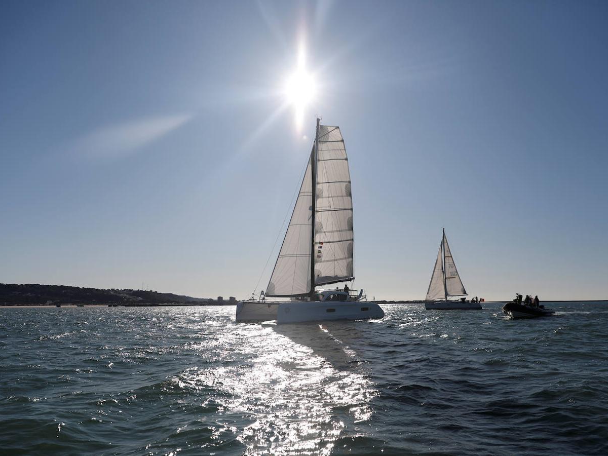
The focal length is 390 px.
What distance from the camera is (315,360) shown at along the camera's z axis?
49.9ft

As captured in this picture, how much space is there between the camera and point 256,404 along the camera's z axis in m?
8.95

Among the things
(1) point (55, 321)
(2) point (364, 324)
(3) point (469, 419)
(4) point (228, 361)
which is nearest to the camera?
(3) point (469, 419)

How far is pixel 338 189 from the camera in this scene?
124 feet

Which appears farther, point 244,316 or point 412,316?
point 412,316

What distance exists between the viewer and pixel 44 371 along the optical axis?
13520 mm

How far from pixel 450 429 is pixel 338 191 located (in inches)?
1238

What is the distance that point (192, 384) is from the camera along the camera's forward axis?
11.1 m

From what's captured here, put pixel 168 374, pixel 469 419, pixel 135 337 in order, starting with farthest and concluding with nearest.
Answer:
1. pixel 135 337
2. pixel 168 374
3. pixel 469 419

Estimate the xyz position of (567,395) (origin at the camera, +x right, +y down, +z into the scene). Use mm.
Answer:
(6476, 4112, 9375)

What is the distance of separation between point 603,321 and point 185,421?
41571 millimetres

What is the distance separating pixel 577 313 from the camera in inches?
2232

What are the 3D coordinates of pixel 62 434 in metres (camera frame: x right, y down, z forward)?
(-4.35, 3.73, 7.05)

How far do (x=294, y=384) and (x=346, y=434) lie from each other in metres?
4.41

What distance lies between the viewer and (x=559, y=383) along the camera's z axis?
34.9 feet

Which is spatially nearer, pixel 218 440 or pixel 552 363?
pixel 218 440

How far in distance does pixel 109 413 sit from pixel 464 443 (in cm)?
717

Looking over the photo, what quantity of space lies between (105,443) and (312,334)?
61.3 ft

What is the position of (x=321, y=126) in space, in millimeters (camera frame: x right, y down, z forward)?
(1800, -9984, 38196)

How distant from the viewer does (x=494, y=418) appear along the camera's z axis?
783 centimetres

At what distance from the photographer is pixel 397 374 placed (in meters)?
12.3

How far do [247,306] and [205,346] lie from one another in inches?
625

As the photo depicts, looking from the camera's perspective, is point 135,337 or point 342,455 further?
point 135,337
